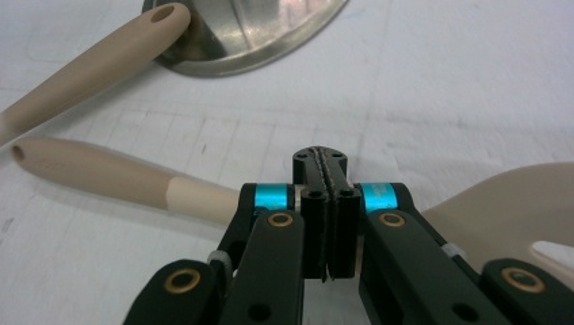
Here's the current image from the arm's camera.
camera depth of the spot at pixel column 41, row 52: 8.8 in
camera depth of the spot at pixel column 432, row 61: 4.8 in
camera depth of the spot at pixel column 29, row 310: 5.5 in
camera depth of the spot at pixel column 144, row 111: 6.5 in
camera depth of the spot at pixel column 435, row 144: 4.3 in
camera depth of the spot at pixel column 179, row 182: 5.0 in
